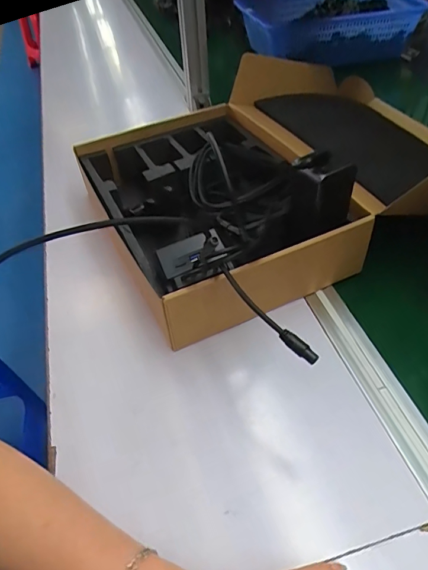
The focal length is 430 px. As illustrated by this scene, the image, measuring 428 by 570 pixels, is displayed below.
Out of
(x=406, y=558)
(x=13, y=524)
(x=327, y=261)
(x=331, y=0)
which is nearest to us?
(x=13, y=524)

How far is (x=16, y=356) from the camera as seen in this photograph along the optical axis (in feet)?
4.40

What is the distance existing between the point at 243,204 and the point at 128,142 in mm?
224

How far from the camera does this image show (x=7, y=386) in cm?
106.0

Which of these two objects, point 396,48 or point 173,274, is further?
point 396,48

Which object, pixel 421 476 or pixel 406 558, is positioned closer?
pixel 406 558

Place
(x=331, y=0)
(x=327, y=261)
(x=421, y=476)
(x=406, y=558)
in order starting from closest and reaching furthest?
1. (x=406, y=558)
2. (x=421, y=476)
3. (x=327, y=261)
4. (x=331, y=0)

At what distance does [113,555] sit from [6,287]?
3.579 ft

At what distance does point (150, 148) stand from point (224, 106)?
0.15 m

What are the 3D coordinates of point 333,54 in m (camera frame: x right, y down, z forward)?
(0.280, -0.540, 1.011)

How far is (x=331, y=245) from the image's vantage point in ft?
1.56

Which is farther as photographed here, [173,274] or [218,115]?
[218,115]

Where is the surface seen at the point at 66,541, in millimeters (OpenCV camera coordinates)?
(-97, 169, 282)

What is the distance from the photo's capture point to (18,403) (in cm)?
106.0

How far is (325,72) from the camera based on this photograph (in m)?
0.84

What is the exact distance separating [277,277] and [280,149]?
0.42m

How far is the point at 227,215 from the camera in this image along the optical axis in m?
0.54

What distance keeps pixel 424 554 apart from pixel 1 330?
1.29 meters

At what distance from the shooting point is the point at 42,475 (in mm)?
320

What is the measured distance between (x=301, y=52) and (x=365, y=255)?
698 mm

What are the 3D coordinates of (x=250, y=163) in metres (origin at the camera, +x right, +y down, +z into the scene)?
(0.056, -0.188, 0.667)

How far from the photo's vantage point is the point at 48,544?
278 millimetres

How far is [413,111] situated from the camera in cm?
108.4
